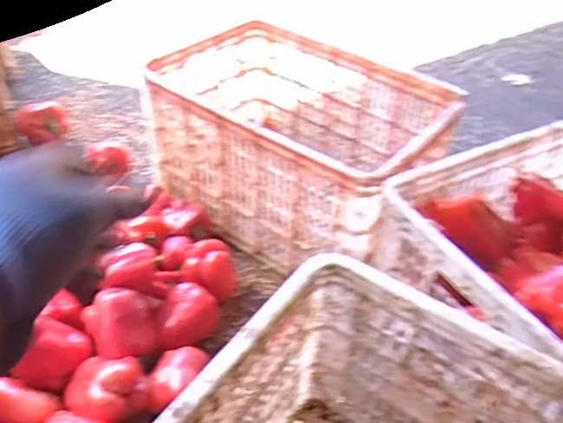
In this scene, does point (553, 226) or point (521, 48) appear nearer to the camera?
point (553, 226)

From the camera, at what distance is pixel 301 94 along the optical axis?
3.665 feet

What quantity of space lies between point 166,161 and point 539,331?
0.696 m

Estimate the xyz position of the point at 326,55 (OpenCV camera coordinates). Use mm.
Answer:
(87, -299, 1035)

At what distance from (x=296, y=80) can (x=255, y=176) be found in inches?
12.47

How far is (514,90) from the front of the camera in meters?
1.257

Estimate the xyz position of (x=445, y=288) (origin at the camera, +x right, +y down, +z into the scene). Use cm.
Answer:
(19.9, 9.3, 65.7)

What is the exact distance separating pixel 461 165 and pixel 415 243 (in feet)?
0.582

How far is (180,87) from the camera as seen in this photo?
104.8 centimetres

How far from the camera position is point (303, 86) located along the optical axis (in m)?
1.102

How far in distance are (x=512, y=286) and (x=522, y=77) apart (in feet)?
2.471

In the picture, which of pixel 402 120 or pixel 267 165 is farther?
pixel 402 120

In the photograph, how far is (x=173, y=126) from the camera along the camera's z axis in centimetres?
94.9

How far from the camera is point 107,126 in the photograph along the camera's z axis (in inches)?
50.34

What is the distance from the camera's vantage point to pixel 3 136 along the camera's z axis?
3.763 ft

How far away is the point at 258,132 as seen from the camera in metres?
0.810

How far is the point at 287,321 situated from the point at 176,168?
0.494m

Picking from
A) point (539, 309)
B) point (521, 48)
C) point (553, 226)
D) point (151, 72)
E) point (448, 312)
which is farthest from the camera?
point (521, 48)

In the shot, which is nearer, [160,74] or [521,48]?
[160,74]

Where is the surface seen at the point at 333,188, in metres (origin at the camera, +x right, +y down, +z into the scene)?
(0.075, -0.033, 0.786)

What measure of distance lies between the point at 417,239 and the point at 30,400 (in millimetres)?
534

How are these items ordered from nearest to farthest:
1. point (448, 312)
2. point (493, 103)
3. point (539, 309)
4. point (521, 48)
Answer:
point (448, 312)
point (539, 309)
point (493, 103)
point (521, 48)

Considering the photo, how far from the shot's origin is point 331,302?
636 millimetres
